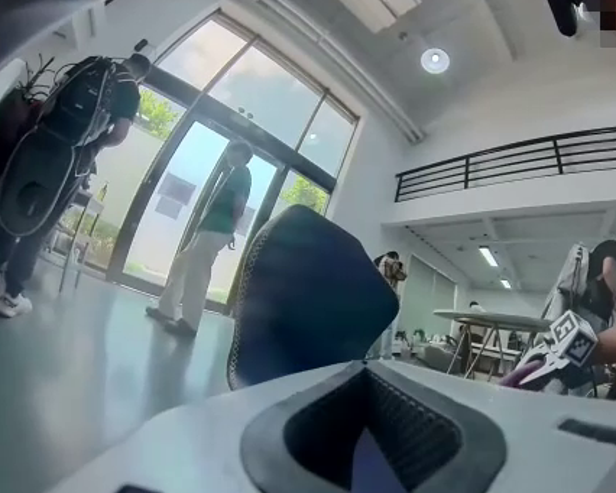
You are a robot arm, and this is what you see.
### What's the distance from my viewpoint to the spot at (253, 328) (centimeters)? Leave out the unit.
39.3

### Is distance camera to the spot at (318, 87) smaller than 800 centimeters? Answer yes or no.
Yes.

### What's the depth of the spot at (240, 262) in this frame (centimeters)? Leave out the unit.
318.9

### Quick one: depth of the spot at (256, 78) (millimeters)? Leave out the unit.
3309

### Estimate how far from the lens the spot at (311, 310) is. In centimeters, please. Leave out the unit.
44.5

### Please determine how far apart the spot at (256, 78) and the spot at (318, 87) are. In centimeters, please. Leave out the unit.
125.0

